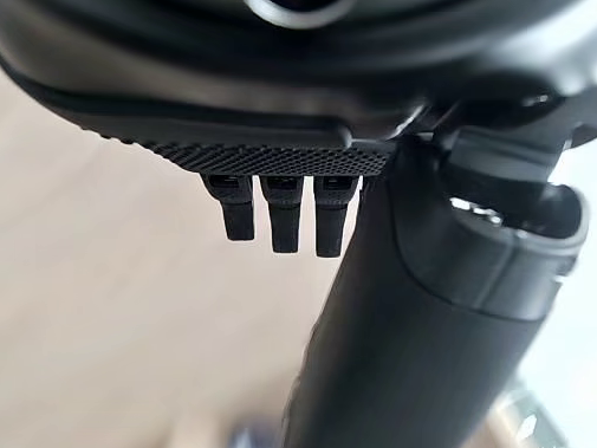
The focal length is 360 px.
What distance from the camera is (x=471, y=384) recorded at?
0.066 m

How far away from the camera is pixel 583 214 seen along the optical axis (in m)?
0.058

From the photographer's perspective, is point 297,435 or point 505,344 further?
point 297,435

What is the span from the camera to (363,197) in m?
0.080

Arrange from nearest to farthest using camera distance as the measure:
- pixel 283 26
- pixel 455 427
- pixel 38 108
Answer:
pixel 283 26, pixel 455 427, pixel 38 108

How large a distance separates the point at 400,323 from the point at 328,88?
43 mm

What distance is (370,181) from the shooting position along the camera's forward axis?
0.083 m

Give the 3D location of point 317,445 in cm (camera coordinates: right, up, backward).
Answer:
(0.5, -5.4, -8.6)

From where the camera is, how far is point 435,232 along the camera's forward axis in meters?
0.059

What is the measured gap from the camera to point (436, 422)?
7.0 cm

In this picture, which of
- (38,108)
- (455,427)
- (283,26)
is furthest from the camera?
(38,108)

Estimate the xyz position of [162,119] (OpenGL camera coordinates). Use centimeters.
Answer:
(-2.2, 1.7, -6.1)

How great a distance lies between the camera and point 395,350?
68 mm

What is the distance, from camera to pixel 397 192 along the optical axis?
6.4 cm

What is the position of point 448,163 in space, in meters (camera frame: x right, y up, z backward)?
(0.026, 0.010, -0.060)

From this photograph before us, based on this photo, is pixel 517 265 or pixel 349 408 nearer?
pixel 517 265

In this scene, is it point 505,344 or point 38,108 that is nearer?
point 505,344

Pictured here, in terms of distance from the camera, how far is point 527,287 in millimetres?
57

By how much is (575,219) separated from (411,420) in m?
0.049

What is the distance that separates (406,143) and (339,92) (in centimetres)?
1.8
